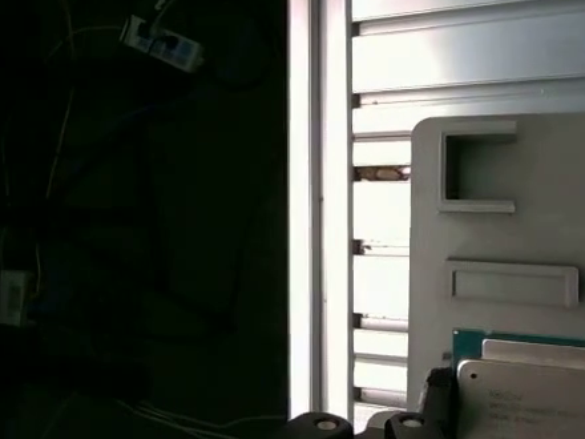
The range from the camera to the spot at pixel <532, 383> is 149 mm.
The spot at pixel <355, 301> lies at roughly 276 mm from the camera.
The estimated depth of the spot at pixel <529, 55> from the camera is 239 mm.
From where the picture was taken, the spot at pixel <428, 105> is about 261 mm away.
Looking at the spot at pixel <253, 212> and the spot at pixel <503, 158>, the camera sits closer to the spot at pixel <503, 158>.
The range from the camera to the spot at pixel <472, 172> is 250 mm.
